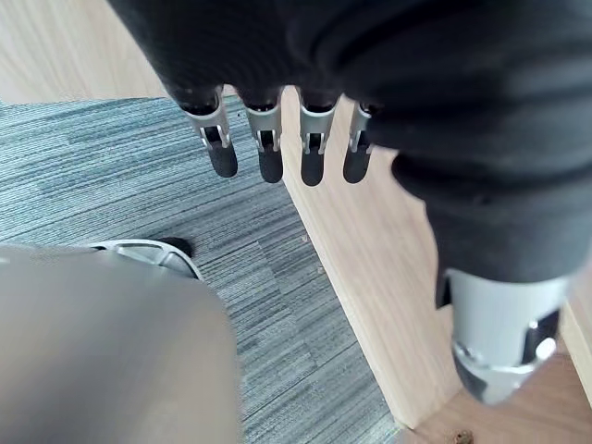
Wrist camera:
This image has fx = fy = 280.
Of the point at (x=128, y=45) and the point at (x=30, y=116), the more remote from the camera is the point at (x=30, y=116).
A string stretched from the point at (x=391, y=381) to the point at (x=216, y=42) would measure 70.4 cm.
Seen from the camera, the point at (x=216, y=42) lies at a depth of 5.8 cm.
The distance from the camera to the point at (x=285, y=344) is 60.0 cm.
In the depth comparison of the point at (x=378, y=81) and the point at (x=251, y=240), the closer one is the point at (x=378, y=81).
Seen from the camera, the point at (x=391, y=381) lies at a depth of 61.7 cm.
